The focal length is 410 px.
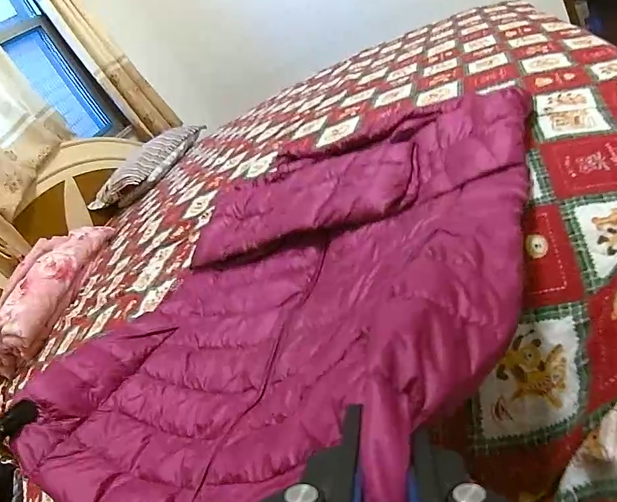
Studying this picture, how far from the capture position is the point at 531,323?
0.223 meters

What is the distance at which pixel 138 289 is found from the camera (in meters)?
0.702

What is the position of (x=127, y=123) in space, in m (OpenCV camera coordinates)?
(-1.012, -0.719, 2.031)

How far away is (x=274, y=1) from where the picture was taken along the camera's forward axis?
1986 mm

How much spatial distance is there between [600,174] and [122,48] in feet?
8.027

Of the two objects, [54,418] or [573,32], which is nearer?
[54,418]

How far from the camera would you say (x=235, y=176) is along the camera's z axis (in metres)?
0.869

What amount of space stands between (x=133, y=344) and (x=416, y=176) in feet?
0.901

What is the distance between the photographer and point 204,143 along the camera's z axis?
1.673 meters

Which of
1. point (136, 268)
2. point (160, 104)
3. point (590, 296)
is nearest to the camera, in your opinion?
point (590, 296)

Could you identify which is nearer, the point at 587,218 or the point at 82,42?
the point at 587,218

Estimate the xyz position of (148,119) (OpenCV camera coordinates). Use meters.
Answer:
(-0.878, -0.725, 2.033)

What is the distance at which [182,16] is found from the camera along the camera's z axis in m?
2.076

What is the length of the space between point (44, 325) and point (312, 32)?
1.915 meters

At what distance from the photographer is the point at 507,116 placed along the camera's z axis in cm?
33.2

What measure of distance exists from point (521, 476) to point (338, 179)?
290 mm

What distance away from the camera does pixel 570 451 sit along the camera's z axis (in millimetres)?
157

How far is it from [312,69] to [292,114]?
1.323 m

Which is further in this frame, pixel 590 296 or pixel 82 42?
pixel 82 42

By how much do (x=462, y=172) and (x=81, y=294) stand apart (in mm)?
1034

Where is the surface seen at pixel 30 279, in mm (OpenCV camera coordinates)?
(-875, 45, 1064)

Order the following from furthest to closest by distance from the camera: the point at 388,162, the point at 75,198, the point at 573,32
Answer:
the point at 75,198 > the point at 573,32 > the point at 388,162

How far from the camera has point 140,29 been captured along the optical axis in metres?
2.062
